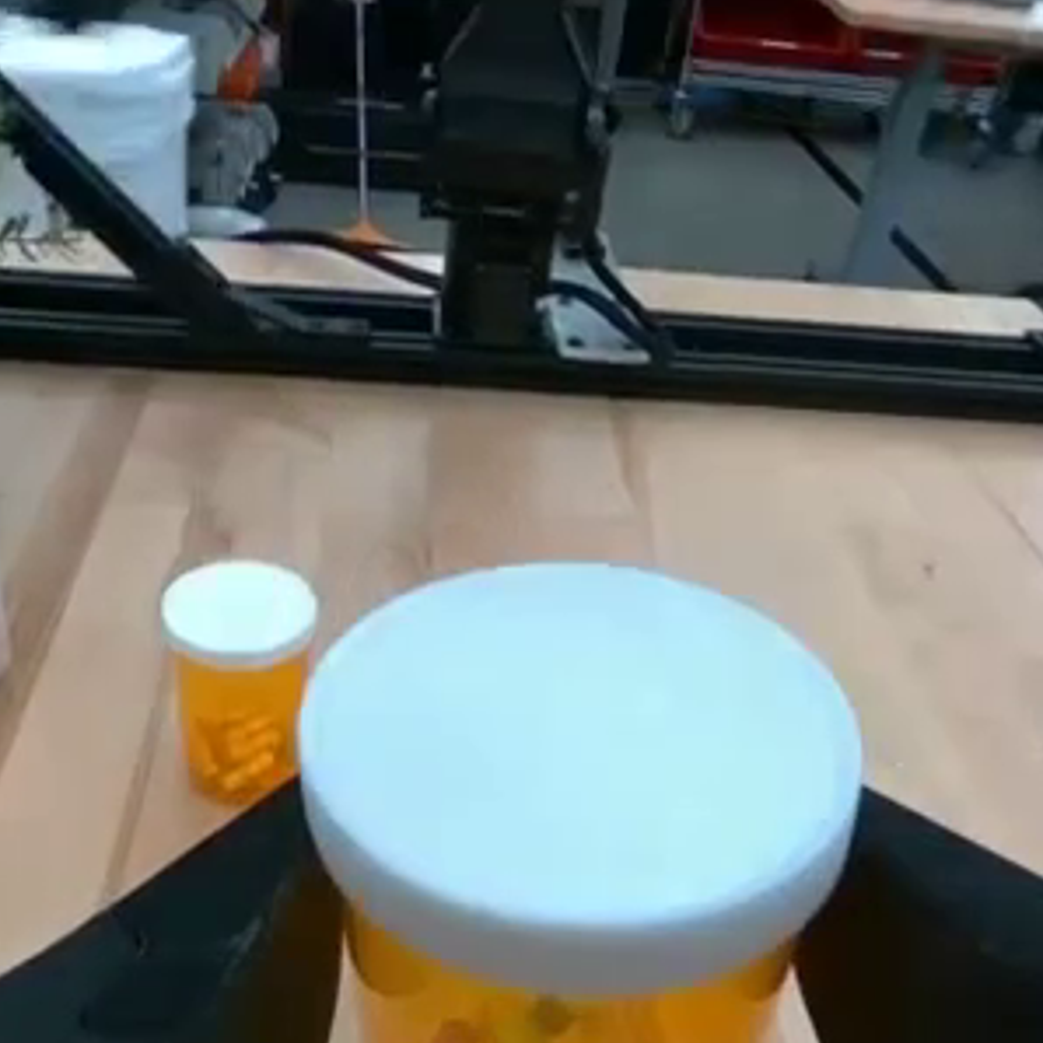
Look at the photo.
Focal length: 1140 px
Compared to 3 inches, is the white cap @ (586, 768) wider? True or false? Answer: false
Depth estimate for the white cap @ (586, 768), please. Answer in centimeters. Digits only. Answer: 8.6
